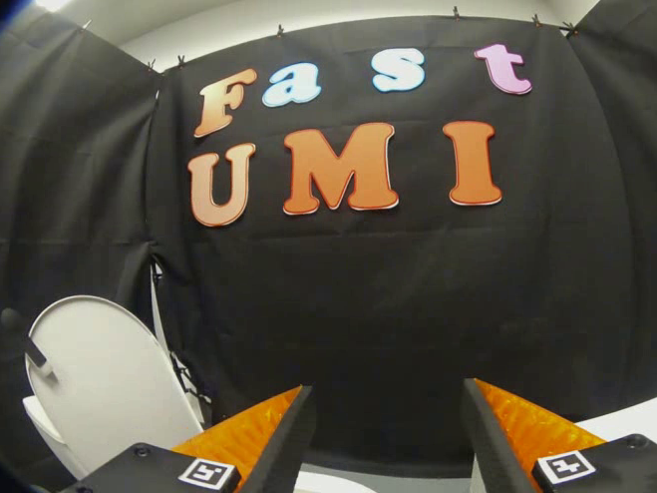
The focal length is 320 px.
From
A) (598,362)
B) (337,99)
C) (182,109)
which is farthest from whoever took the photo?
(182,109)

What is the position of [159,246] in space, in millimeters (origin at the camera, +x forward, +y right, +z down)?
(1281, -759, 0)

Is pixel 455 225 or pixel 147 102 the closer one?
pixel 455 225

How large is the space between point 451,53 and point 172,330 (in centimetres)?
172.5

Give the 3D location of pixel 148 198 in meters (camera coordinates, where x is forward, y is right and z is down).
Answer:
(1.297, -0.847, -0.250)

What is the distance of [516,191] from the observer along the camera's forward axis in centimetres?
79.7

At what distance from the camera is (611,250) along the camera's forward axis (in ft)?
2.232

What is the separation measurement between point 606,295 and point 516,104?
75.6 centimetres

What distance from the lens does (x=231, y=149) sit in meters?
1.159

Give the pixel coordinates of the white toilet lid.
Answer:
(106,379)

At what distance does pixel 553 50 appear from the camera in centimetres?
73.7

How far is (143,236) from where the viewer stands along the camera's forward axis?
130.2 cm

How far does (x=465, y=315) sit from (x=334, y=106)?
883mm

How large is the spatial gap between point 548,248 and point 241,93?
1310 millimetres

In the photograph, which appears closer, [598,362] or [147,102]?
[598,362]

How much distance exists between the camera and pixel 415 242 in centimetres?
89.9

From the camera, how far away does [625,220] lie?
663 mm

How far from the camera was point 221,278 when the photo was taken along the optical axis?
3.830 ft
